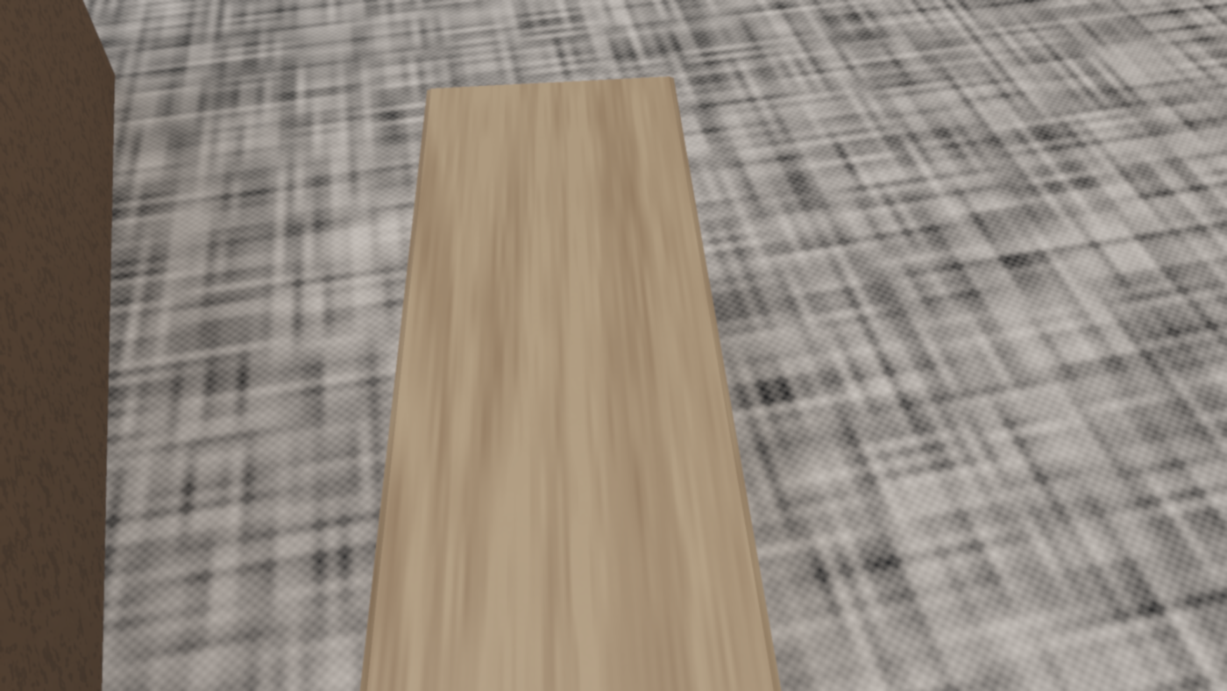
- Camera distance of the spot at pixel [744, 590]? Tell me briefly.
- About 149 millimetres from the camera.
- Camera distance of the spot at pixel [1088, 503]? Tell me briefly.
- About 251 millimetres from the camera.
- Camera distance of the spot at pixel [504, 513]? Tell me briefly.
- About 159 millimetres from the camera.
